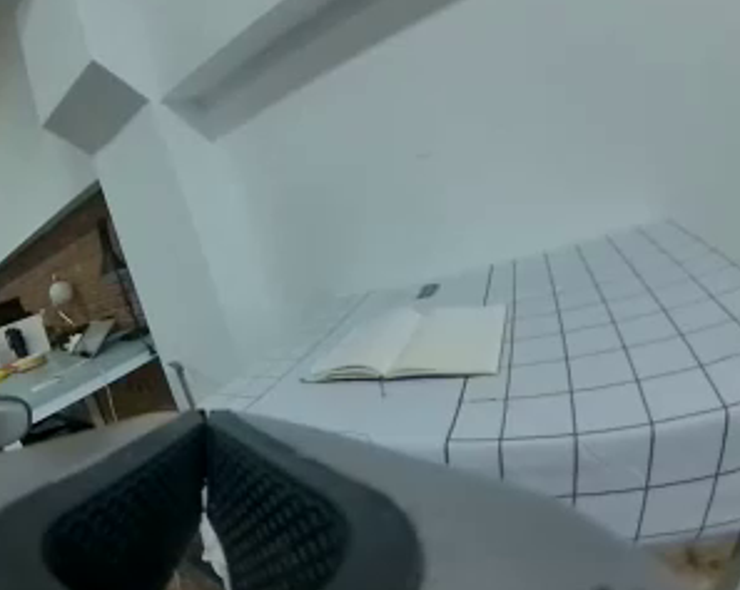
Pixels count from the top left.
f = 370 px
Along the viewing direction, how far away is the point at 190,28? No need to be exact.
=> approximately 0.73 meters
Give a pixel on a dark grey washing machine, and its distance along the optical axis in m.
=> There isn't a dark grey washing machine in this view.
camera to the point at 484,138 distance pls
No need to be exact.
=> approximately 0.81 meters
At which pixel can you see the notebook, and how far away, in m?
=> 417,344, 0.64 meters
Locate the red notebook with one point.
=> I can't tell, because I don't see any red notebook.
